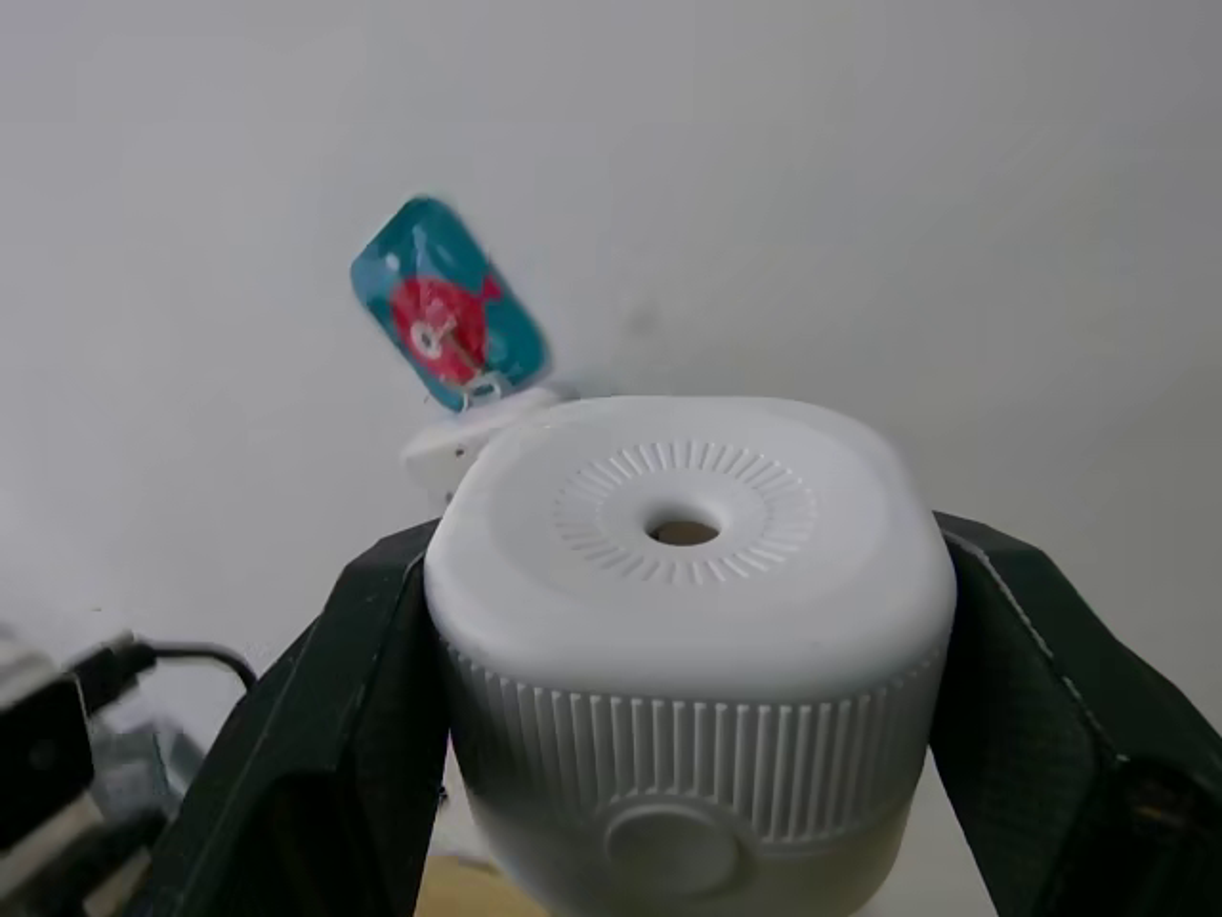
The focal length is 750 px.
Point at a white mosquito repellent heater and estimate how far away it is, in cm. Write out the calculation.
Pixel: (694, 593)
Edges: (447, 657), (942, 657)
Apparent size = 942 - 447 = 495 px
True size ≈ 4.6 cm
Depth = focal length * true size / apparent size = 750 * 4.6 / 495 = 7.0 cm
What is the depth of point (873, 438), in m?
0.09
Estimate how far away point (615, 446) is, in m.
0.10
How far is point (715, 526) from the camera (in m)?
0.09
